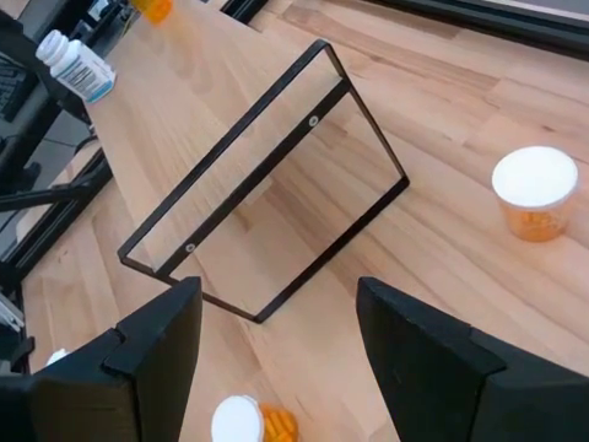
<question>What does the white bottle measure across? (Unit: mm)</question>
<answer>52 mm</answer>
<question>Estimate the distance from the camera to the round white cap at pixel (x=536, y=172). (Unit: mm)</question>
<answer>254 mm</answer>
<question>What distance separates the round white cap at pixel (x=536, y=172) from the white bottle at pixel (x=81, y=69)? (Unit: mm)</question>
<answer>475 mm</answer>
